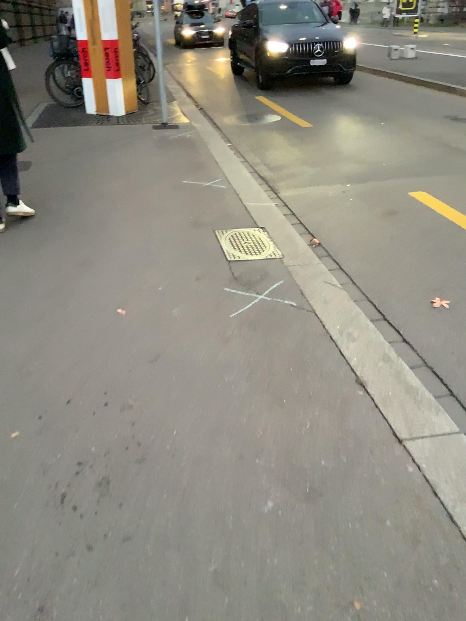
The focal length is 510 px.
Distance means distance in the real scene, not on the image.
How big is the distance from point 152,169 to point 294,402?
11.4 ft

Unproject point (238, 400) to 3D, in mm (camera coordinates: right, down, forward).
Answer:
(23, 381, 2031)

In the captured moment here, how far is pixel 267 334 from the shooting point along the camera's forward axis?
2447 mm

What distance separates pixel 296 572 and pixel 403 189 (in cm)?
393

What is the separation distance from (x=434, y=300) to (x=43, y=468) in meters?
2.16

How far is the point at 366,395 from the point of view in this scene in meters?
2.07

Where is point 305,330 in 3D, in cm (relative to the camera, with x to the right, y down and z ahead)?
(36, 13, 249)

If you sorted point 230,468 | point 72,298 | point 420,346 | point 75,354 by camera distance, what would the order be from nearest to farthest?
point 230,468, point 75,354, point 420,346, point 72,298

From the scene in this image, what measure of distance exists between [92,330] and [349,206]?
262 cm

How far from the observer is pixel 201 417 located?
195 centimetres

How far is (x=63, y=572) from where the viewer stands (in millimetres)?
1401

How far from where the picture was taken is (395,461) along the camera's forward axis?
69.3 inches

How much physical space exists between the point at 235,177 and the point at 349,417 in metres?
3.31

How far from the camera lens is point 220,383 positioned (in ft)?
6.98

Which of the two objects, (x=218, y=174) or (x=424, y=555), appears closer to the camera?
(x=424, y=555)

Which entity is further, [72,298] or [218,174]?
[218,174]

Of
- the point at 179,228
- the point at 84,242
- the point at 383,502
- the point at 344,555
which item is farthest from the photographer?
the point at 179,228

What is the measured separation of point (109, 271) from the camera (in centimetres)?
302

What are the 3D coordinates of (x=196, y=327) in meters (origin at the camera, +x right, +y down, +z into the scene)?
(-0.17, 0.12, 2.49)

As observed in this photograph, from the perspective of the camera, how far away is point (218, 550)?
1457 mm

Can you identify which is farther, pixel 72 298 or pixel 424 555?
pixel 72 298

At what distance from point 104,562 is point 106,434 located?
0.51 m

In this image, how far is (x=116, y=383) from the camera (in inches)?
83.3
